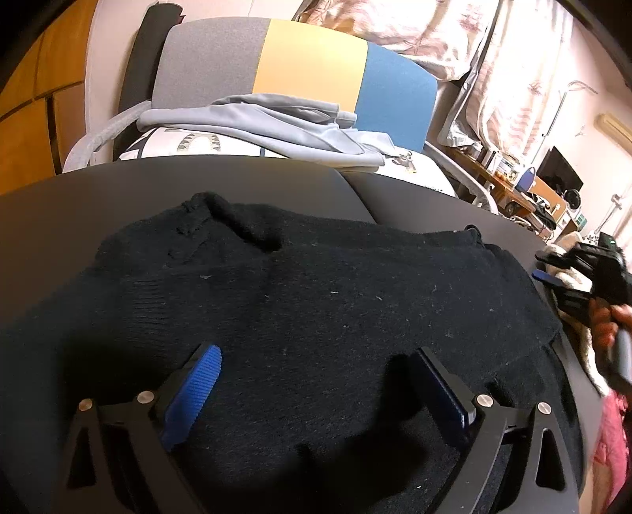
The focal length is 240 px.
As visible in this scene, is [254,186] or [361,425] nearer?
[361,425]

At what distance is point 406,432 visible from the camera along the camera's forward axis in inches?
4.08

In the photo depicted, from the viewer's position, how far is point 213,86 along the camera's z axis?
1.915ft

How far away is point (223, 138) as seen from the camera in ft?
1.714

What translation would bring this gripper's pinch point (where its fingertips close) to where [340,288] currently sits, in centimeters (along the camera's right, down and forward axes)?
(1.6, -2.7, 2.3)

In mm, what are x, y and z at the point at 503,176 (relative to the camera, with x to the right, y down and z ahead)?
(1126, -603, 1040)

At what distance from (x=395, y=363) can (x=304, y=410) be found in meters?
0.059

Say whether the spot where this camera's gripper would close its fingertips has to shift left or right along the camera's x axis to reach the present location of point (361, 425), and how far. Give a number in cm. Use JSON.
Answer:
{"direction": "right", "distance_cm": 2.4}

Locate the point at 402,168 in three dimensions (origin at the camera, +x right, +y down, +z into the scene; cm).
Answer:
(27.9, -35.0, 69.4)

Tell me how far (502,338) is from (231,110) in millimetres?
764

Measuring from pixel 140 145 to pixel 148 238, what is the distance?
537 mm

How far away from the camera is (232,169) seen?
0.255m

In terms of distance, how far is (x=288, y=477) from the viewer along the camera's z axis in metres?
0.084

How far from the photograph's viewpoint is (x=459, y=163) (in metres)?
1.120

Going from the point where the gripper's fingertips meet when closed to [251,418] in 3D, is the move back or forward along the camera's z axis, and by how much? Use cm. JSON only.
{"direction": "back", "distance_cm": 2.9}

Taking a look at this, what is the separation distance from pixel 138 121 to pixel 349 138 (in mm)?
682

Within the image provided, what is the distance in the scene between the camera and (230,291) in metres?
0.142

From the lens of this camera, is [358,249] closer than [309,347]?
No

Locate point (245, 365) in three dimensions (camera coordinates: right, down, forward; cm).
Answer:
(-3.7, 4.7, 11.8)

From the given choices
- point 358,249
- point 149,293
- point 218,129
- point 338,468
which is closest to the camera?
point 338,468

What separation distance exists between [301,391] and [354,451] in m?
0.043

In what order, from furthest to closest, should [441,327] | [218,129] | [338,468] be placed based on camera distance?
[218,129] → [441,327] → [338,468]

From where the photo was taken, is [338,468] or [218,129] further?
[218,129]

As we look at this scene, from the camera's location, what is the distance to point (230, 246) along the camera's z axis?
0.162 meters

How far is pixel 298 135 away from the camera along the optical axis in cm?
58.1

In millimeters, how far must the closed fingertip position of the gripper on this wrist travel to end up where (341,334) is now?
16

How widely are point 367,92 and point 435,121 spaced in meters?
0.604
